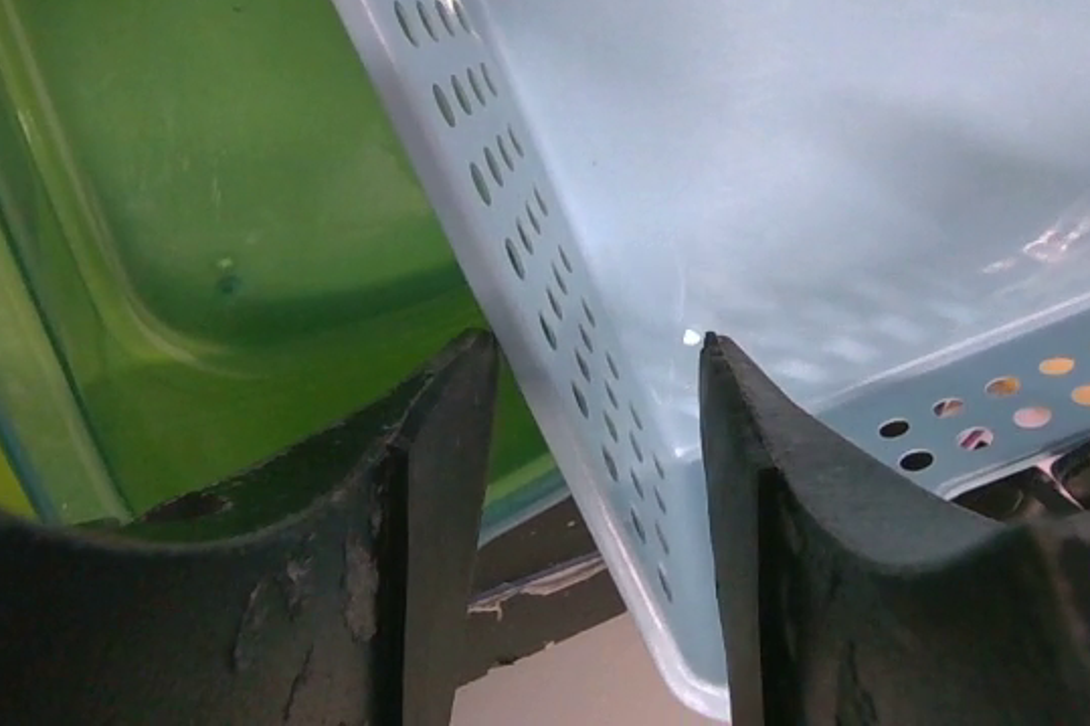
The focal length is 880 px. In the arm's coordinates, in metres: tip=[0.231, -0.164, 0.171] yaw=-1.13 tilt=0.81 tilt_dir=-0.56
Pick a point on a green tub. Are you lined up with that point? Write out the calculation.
Green tub: at (132, 154)
Going straight down, the gripper lands at: (538, 308)
Offset right in the image ≈ -0.033 m
Offset up in the image ≈ -0.005 m (measured in the arm's xy plane; from this camera angle, the point appears above the landing spot)
Image right, in the arm's axes = (cos(yaw), sin(yaw)) = (cos(-1.13), sin(-1.13)) = (0.427, -0.904)
Image up, in the arm's axes = (-sin(yaw), cos(yaw)) = (0.904, 0.427)
Move = offset right × image right + offset up × image up = -0.033 × (0.427, -0.904) + (-0.005) × (0.904, 0.427) = (-0.019, 0.028) m
New position = tip + move = (0.231, -0.164) + (-0.019, 0.028) = (0.212, -0.136) m
Length of the move = √((-0.019)² + 0.028²) = 0.034 m
Lined up (within 0.02 m)? 0.034 ≥ 0.02, so no
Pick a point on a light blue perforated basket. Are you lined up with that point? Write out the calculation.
Light blue perforated basket: at (923, 67)
Going straight down, the gripper lands at: (538, 308)
Offset right in the image ≈ 0.136 m
Offset up in the image ≈ 0.018 m
Image right, in the arm's axes = (cos(yaw), sin(yaw)) = (cos(-1.13), sin(-1.13)) = (0.427, -0.904)
Image up, in the arm's axes = (-sin(yaw), cos(yaw)) = (0.904, 0.427)
Move = offset right × image right + offset up × image up = 0.136 × (0.427, -0.904) + 0.018 × (0.904, 0.427) = (0.074, -0.115) m
New position = tip + move = (0.231, -0.164) + (0.074, -0.115) = (0.305, -0.279) m
Length of the move = √(0.074² + (-0.115)²) = 0.137 m
Lined up (within 0.02 m)? 0.137 ≥ 0.02, so no
